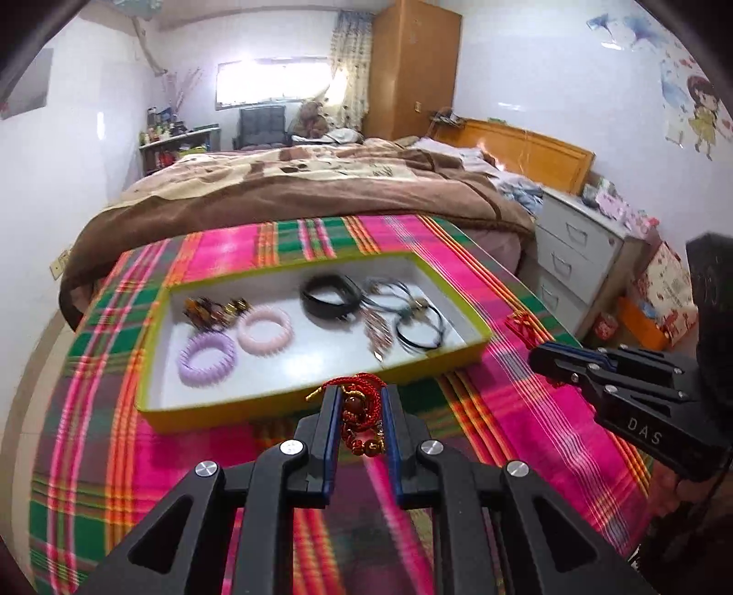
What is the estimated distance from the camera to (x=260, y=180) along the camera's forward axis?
802mm

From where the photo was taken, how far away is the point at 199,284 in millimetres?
251

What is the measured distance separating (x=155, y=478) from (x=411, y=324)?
10.13 inches

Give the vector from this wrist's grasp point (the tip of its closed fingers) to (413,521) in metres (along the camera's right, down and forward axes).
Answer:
(0.030, 0.087, 0.005)

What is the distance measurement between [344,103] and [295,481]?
309.1cm

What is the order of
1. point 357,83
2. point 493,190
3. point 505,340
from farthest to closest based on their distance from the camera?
point 357,83, point 493,190, point 505,340

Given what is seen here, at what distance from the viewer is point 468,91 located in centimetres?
158.9

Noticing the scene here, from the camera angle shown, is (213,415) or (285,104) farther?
(285,104)

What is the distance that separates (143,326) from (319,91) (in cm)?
295.2

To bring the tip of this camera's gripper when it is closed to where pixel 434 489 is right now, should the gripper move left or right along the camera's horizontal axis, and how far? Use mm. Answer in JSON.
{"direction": "right", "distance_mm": 19}

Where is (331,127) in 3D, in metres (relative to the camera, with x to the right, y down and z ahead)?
(-0.323, -1.952, 2.354)

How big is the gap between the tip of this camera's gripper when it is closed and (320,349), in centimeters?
11.1

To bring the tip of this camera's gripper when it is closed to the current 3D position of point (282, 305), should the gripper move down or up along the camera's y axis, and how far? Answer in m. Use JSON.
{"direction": "up", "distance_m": 0.050}

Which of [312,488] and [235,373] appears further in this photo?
[235,373]

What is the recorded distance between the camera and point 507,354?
0.251m

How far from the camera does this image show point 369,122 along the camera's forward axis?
229.0cm

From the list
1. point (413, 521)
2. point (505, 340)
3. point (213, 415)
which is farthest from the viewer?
point (505, 340)

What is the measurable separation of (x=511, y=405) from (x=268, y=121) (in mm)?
2936

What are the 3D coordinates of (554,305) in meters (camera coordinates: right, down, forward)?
(0.771, -0.058, 0.950)

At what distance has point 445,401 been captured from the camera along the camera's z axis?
0.684 feet

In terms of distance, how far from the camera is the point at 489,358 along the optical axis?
0.246 m

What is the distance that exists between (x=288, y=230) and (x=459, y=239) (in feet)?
0.936

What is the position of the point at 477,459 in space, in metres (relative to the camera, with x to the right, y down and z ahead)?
(0.080, 0.098, 0.170)

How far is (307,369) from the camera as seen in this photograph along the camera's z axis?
0.219m

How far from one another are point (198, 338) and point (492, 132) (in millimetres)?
2039

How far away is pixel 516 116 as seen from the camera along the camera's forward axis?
1.268 metres

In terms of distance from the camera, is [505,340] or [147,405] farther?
[505,340]
